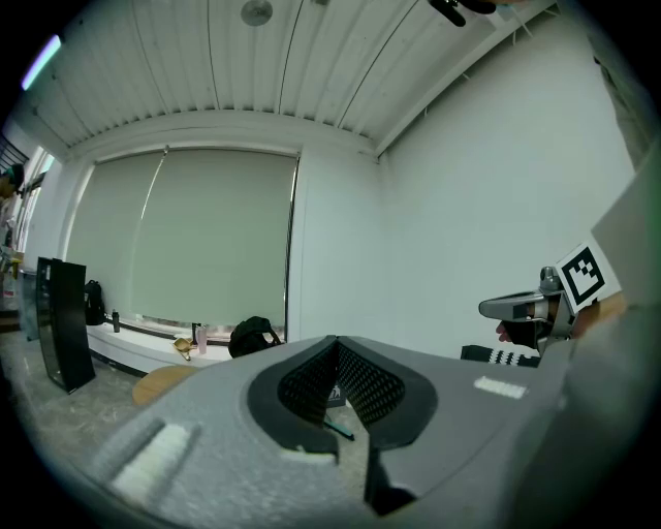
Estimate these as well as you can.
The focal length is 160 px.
How far is the point at x=365, y=159 from where the picture was taken?
=> Approx. 1.75 metres.
Give an estimate of the distance between the point at x=247, y=136 and the point at x=365, y=159.
=> Approx. 1.42 metres.
distance from camera to the point at x=360, y=321?
=> Approx. 1.46 metres.
Can you tell how far the point at x=247, y=136 is from the camera?
=> Approx. 1.32 metres.
Need depth of the point at x=316, y=141 from the camera.
=> Approx. 1.55 metres.
2.3 metres: is the point at x=325, y=221 farther than that from the camera? Return a boolean.
=> False
